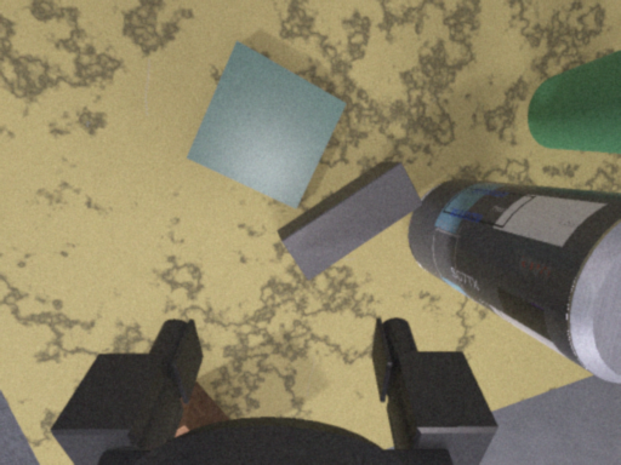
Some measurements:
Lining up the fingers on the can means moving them 91 millimeters right and 35 millimeters up.
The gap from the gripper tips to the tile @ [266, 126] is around 112 millimeters.
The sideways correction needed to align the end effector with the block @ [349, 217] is 31 millimeters right.
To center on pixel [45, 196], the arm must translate left.
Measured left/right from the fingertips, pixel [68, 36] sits 109 millimeters left.
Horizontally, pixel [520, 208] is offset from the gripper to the right.
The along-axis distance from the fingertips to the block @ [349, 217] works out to 64 millimeters.
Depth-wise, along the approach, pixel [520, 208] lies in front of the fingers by 30 millimeters.
